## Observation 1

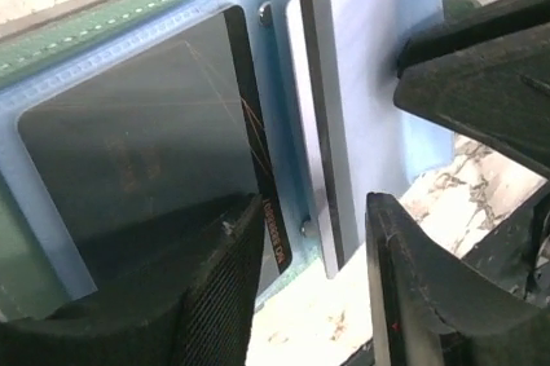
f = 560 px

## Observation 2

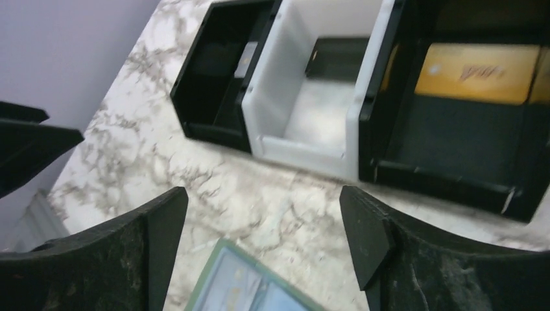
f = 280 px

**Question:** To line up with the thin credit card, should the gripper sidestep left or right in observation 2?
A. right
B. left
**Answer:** A

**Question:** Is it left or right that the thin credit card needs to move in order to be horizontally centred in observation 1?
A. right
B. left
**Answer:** A

